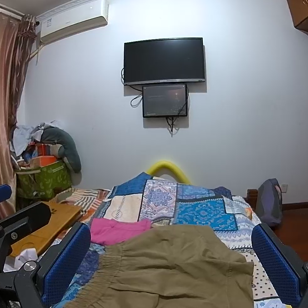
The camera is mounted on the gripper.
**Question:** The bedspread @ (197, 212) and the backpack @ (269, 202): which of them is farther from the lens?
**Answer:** The backpack

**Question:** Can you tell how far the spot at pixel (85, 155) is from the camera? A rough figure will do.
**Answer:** 75 in

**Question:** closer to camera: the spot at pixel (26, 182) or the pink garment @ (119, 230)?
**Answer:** The pink garment @ (119, 230)

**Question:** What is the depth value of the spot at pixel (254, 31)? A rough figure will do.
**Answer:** 57 in

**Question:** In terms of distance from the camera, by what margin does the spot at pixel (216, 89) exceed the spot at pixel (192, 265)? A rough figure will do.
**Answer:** 48 in

